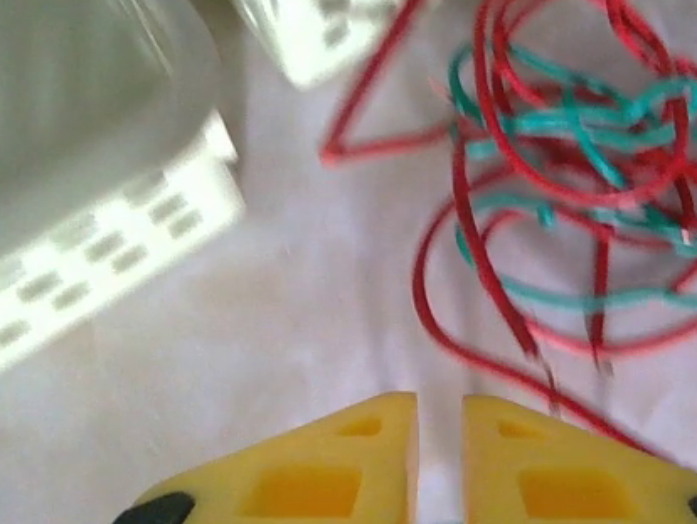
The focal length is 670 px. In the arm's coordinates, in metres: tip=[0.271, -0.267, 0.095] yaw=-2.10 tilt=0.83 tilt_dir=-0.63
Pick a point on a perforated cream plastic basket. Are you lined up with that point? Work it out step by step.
Perforated cream plastic basket: at (73, 74)
Going straight down, the gripper lands at: (405, 435)
Offset right in the picture ~ -0.096 m
Offset up in the picture ~ 0.093 m
Picture right, in the arm's axes = (cos(yaw), sin(yaw)) = (cos(-2.10), sin(-2.10)) = (-0.505, -0.863)
Picture up, in the arm's axes = (-sin(yaw), cos(yaw)) = (0.863, -0.505)
Move = offset right * picture right + offset up * picture up = -0.096 * (-0.505, -0.863) + 0.093 * (0.863, -0.505) = (0.129, 0.036) m
Target = tip + move = (0.271, -0.267) + (0.129, 0.036) = (0.400, -0.231) m
Distance to move = sqrt(0.129**2 + 0.036**2) = 0.134 m
Lined up (within 0.02 m)? 0.134 >= 0.02, so no
